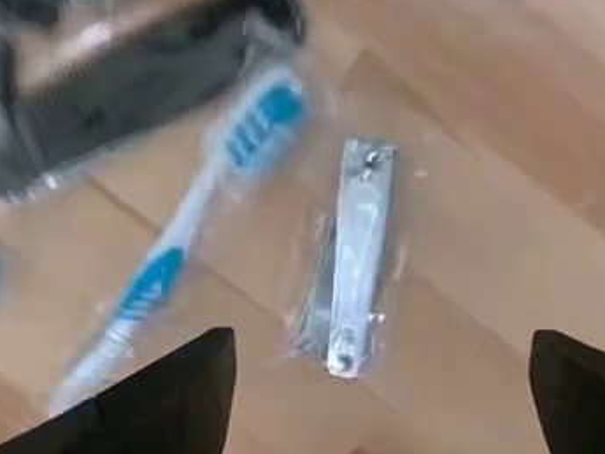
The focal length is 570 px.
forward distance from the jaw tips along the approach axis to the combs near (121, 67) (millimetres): 94
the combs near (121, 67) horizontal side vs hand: left
